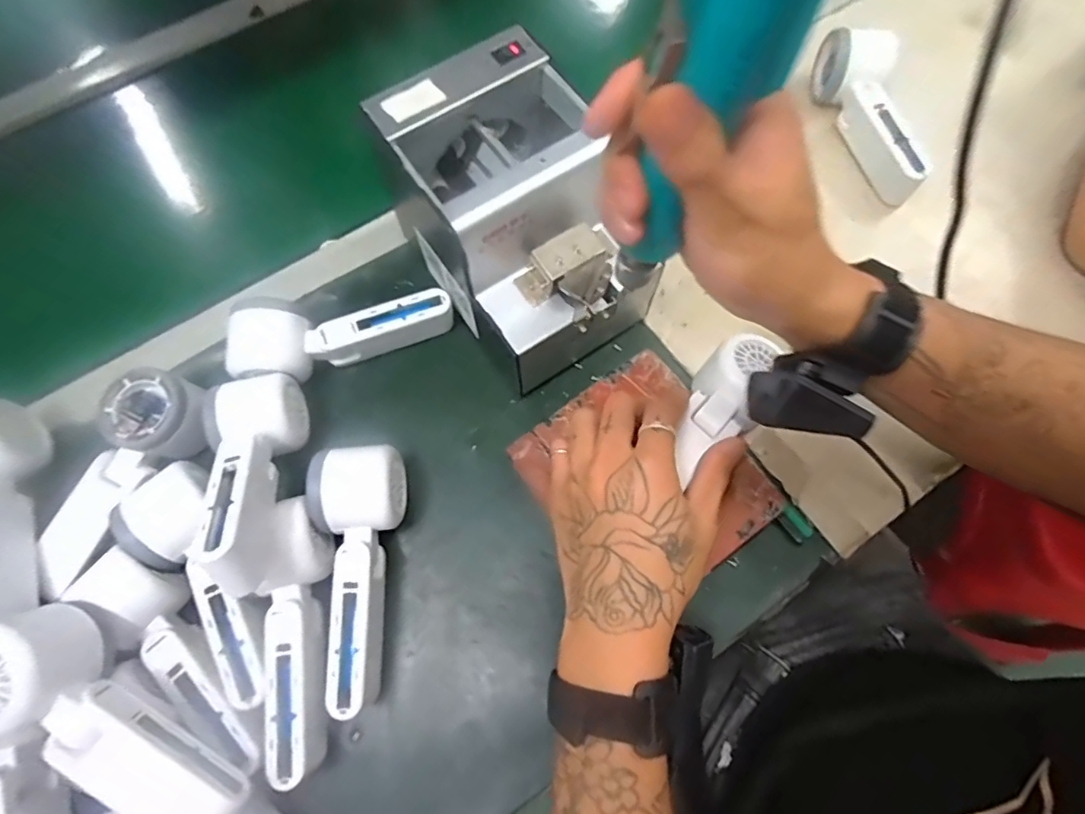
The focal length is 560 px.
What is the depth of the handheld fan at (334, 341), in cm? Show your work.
Edges: (225, 340), (452, 327)
Physical size ≈ 17.5 cm
Size in pixels = sqrt((452 - 225)^2 + (340 - 327)^2) = 227 px
Depth = focal length * physical size / size in pixels = 560 * 17.5 / 227 = 43.2 cm
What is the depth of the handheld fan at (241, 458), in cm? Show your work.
Edges: (261, 374), (242, 596)
Physical size ≈ 14.3 cm
Size in pixels = sqrt((261 - 242)^2 + (596 - 374)^2) = 223 px
Depth = focal length * physical size / size in pixels = 560 * 14.3 / 223 = 35.9 cm
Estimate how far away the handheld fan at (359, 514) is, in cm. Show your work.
Edges: (355, 447), (355, 716)
Physical size ≈ 18.3 cm
Size in pixels = 716 - 447 = 269 px
Depth = focal length * physical size / size in pixels = 560 * 18.3 / 269 = 38.1 cm
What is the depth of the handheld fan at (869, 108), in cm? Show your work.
Edges: (845, 26), (887, 205)
Physical size ≈ 16.3 cm
Size in pixels = sqrt((887 - 845)^2 + (205 - 26)^2) = 184 px
Depth = focal length * physical size / size in pixels = 560 * 16.3 / 184 = 49.6 cm
